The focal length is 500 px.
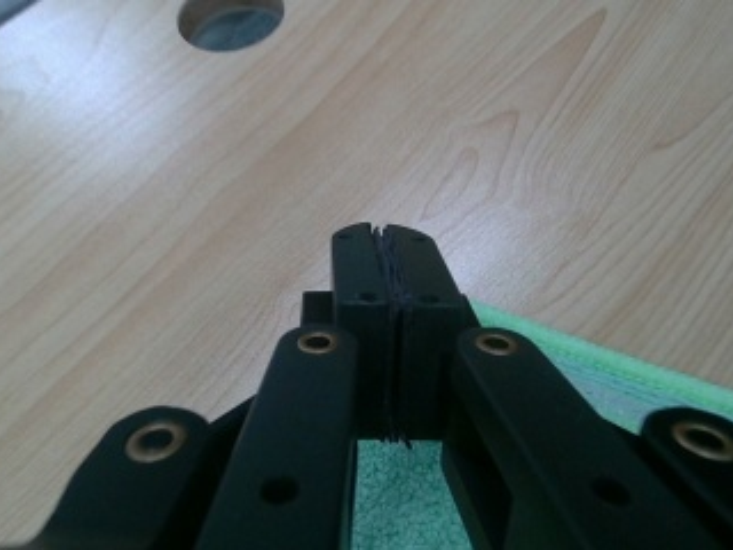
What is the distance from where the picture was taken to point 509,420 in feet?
0.208

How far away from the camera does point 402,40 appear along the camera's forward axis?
0.213 m

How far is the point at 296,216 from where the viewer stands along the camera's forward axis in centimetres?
17.8

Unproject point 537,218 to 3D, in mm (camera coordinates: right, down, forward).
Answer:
(59, -19, 174)

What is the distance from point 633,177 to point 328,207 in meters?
0.109

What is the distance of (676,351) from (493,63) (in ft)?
0.423

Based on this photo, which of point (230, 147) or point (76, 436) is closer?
point (76, 436)

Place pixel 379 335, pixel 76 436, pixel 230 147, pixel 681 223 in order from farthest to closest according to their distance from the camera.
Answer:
pixel 230 147 → pixel 681 223 → pixel 76 436 → pixel 379 335

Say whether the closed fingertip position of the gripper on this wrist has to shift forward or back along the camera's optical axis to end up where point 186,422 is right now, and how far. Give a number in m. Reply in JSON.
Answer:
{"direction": "back", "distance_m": 0.049}

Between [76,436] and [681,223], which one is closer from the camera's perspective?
[76,436]

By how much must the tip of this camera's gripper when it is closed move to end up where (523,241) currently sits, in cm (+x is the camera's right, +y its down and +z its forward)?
(4.8, -1.3, 5.9)

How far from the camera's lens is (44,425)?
150mm

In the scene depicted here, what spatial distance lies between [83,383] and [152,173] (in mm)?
82

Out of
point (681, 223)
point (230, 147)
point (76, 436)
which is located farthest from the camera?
point (230, 147)

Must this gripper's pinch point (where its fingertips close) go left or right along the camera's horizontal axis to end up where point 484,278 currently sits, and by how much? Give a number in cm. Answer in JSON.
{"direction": "right", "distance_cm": 3.3}

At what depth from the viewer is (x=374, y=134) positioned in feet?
0.631

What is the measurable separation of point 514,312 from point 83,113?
18.8 cm

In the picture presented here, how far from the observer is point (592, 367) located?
15.2 centimetres

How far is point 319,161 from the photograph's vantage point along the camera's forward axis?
0.188m

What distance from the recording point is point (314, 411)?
6.4cm

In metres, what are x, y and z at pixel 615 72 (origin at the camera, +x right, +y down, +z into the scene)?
(0.099, -0.081, 0.201)

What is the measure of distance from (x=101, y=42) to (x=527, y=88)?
18.8cm

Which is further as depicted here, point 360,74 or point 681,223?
point 360,74

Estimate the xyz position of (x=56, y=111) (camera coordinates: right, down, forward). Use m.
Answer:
(-0.131, -0.069, 0.203)

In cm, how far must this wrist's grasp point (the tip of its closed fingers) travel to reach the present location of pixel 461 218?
7.3

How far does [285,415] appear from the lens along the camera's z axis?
0.063 metres

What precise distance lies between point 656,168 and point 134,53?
0.218 meters
